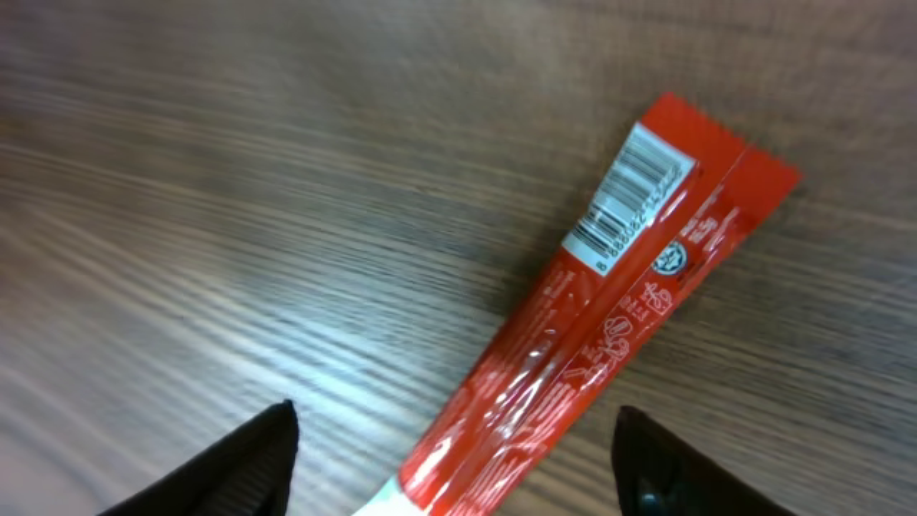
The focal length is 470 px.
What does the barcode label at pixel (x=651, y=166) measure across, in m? 0.015m
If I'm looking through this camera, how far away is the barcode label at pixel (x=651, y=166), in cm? 10.6cm
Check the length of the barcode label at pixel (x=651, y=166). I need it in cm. 3.3cm
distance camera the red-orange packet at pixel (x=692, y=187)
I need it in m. 0.104m
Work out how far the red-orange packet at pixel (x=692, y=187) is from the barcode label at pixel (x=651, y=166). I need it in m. 0.010m
